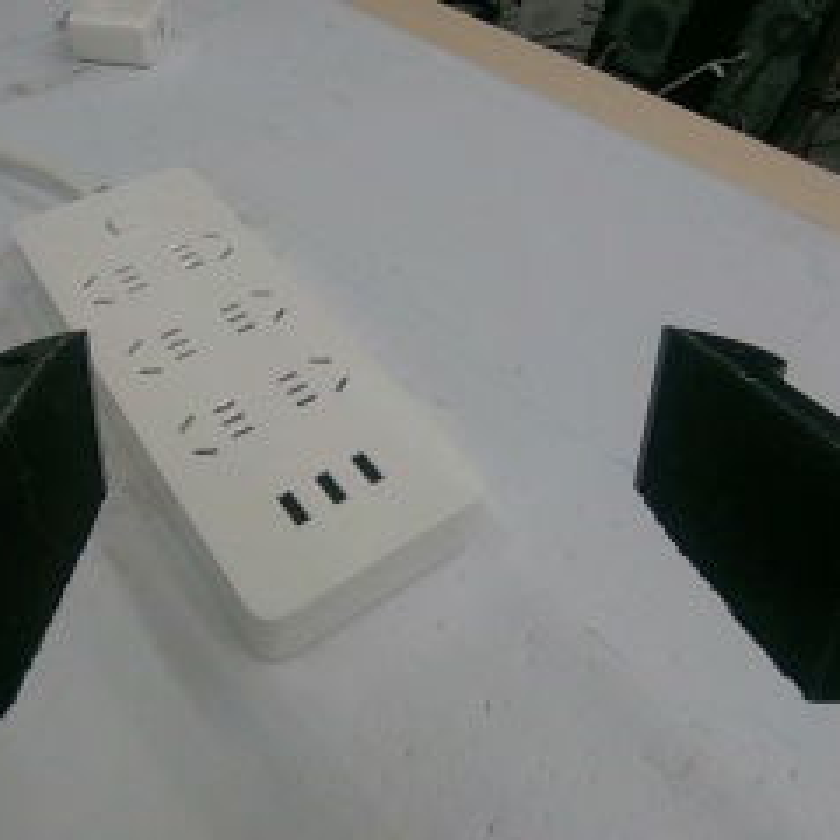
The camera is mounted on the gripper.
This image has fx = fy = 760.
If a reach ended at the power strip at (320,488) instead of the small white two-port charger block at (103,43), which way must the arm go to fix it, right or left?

left

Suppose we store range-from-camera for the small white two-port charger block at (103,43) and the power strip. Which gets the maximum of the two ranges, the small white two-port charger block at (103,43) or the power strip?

the small white two-port charger block

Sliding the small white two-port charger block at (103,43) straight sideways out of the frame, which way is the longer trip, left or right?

right

